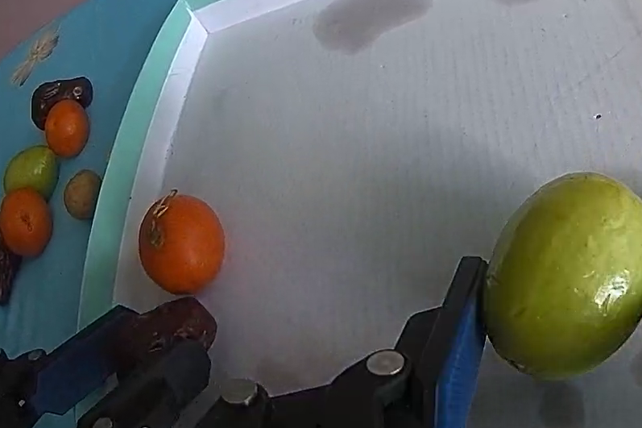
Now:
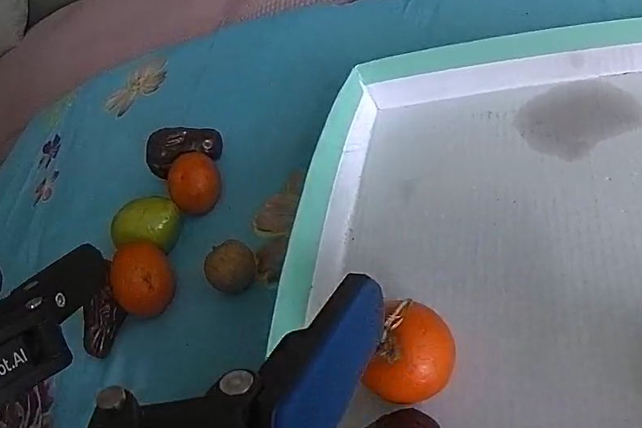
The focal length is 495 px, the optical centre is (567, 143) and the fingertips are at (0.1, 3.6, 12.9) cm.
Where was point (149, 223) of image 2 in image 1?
[29, 170]
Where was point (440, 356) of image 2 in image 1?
[208, 245]
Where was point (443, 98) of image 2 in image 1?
[260, 14]
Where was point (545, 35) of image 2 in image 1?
out of view
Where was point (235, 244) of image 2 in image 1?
[86, 173]
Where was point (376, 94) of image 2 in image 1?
[204, 19]
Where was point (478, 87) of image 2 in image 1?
out of view
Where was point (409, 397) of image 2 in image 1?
[183, 286]
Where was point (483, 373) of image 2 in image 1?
[255, 262]
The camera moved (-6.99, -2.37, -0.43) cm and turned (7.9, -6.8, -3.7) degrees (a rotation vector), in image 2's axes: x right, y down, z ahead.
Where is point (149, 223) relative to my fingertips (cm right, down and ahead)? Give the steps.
In image 1: (29, 170)
Lens distortion: too large to triangulate
Depth ≈ 19.7 cm
Right of the camera ≈ -23.0 cm
Down from the camera ≈ 4.4 cm
Offset = (right, down, depth) - fingertips = (-23.0, 4.4, 19.7) - (0.1, 3.6, 12.9) = (-23.1, 0.8, 6.8) cm
If I closed now, would that point be between the fingertips? no
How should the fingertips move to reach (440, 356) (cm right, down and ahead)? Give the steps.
In image 1: (208, 245)
Lens distortion: too large to triangulate
Depth ≈ 14.6 cm
Right of the camera ≈ -4.1 cm
Down from the camera ≈ 6.9 cm
Offset = (right, down, depth) - fingertips = (-4.1, 6.9, 14.6) - (0.1, 3.6, 12.9) = (-4.2, 3.3, 1.7) cm
If I closed now, would that point be between the fingertips? no
